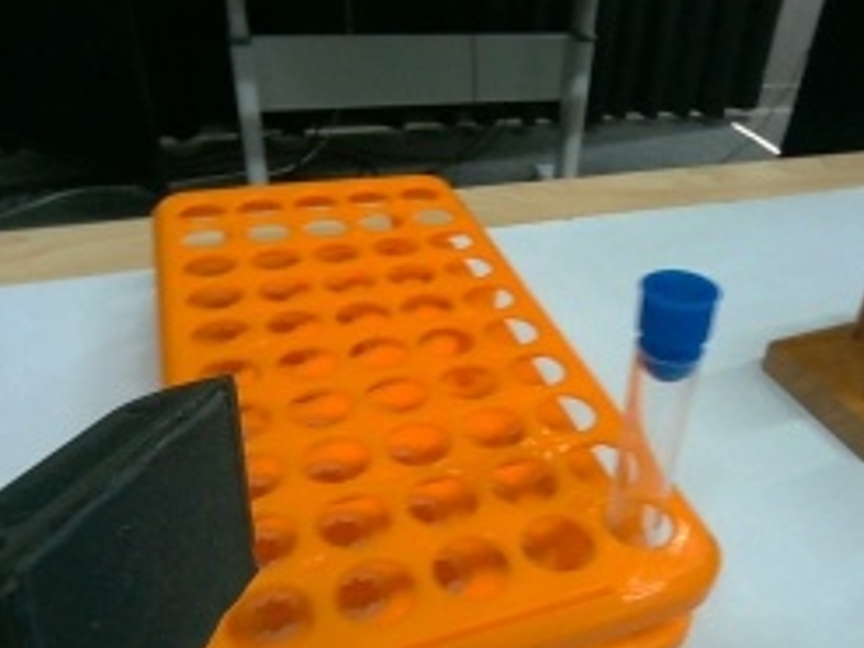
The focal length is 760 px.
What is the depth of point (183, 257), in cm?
27.5
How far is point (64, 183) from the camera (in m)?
1.763
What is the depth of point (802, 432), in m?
0.308
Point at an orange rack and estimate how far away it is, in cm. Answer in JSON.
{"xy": [449, 600], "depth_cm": 16.9}
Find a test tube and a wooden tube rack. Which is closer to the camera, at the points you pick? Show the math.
Test tube: at (676, 295), depth: about 15.4 cm
Wooden tube rack: at (848, 369), depth: about 32.0 cm
Depths: 15.4 < 32.0
Closer: test tube
